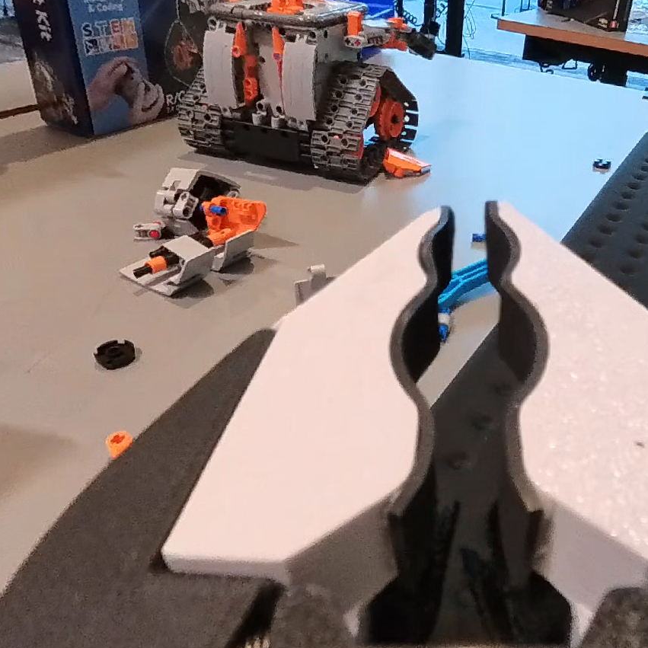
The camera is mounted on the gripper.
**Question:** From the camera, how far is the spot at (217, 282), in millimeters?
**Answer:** 365 millimeters

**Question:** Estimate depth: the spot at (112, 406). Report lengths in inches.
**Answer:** 11.3 inches

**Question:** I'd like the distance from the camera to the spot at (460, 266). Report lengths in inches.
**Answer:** 14.4 inches

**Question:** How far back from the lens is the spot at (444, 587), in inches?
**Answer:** 7.1 inches

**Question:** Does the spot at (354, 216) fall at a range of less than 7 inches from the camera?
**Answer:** no

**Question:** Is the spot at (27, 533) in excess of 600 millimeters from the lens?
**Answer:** no

